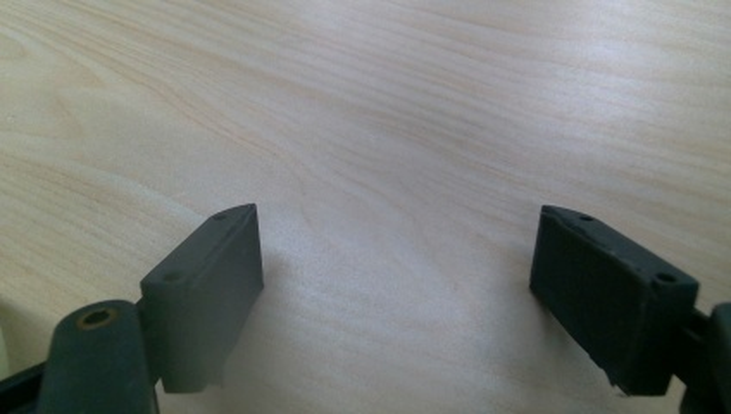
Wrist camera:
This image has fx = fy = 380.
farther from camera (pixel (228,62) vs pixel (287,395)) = pixel (228,62)
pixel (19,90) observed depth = 13.9 centimetres
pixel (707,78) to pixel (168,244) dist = 20.0 centimetres
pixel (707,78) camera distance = 14.2 centimetres
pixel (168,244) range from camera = 10.9 centimetres
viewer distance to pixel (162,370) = 6.2 centimetres
